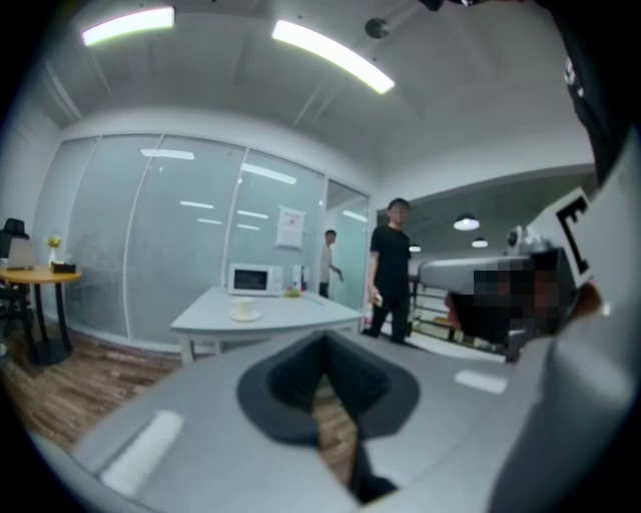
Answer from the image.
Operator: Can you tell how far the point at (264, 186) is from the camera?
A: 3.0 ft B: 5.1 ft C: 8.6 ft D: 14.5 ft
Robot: B
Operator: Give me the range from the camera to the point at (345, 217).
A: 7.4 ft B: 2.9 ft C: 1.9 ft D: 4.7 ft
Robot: A
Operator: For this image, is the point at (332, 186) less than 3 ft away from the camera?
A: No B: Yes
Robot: A
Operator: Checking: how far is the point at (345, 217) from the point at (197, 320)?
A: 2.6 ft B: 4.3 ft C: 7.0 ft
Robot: C
